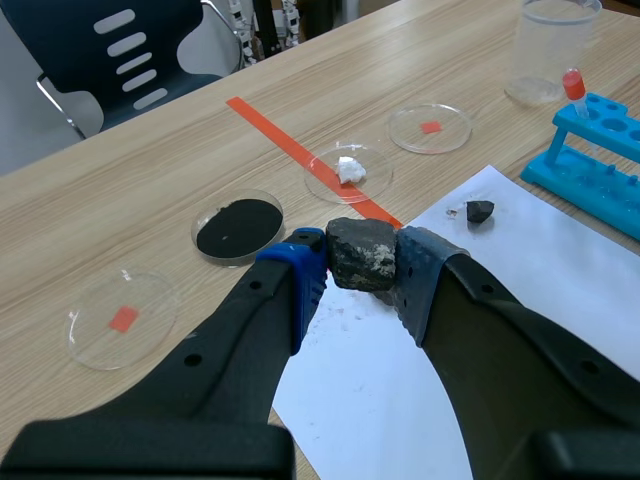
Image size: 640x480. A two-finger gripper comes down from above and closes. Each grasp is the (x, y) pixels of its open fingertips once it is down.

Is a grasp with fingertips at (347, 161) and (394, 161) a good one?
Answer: No

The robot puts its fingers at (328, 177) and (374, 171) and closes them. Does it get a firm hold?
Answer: Yes

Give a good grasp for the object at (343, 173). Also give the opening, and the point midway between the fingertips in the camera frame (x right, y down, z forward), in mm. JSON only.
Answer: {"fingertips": [[327, 175], [375, 171]], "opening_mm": 48, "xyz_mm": [28, -74, 397]}

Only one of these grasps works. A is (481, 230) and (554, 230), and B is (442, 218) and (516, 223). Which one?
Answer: B

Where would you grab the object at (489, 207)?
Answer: [[451, 210], [503, 222]]

